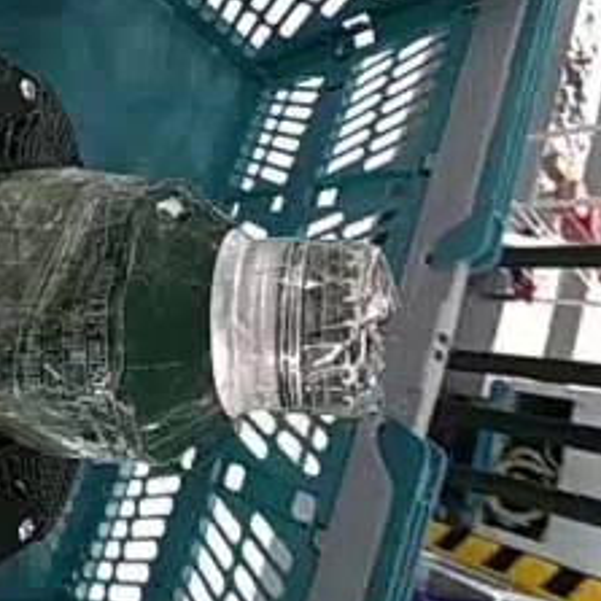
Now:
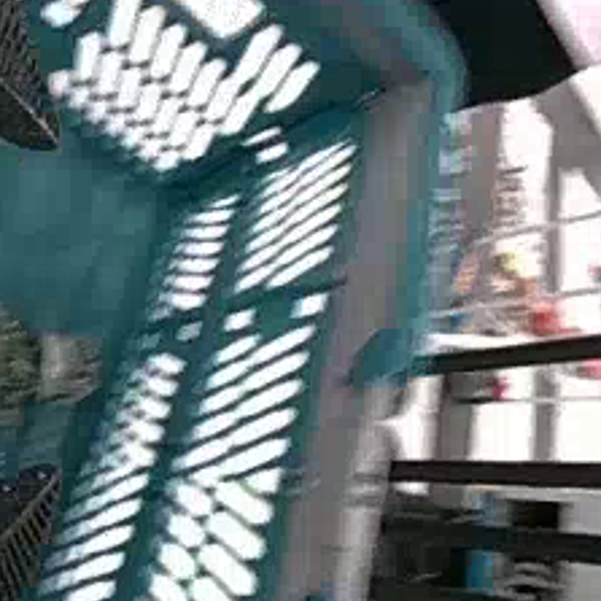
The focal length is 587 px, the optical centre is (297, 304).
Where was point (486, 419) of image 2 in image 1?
[509, 315]
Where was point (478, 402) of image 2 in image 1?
[503, 299]
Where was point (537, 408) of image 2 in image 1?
[560, 310]
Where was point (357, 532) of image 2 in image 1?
[432, 377]
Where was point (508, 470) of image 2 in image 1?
[527, 364]
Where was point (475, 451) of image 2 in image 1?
[495, 344]
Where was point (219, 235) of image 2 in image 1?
[305, 116]
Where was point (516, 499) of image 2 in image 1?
[524, 392]
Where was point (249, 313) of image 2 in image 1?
[332, 193]
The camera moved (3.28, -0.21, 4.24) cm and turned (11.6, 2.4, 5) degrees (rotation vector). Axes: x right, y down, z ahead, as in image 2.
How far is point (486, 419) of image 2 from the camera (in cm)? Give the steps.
Same point in image 1: (509, 315)
Lens distortion: small
Corrected for the turn = (509, 315) rotated by (-11.6, -2.4, -5) degrees = (491, 417)
Parallax in x = 491 - 486 = 5 px, too small to triangulate
Depth by eye ~ 222.0 cm
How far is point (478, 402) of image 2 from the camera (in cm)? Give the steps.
Same point in image 1: (503, 299)
Lens distortion: small
Corrected for the turn = (503, 299) rotated by (-11.6, -2.4, -5) degrees = (483, 401)
Parallax in x = 483 - 478 = 5 px, too small to triangulate
Depth by eye ~ 221.3 cm
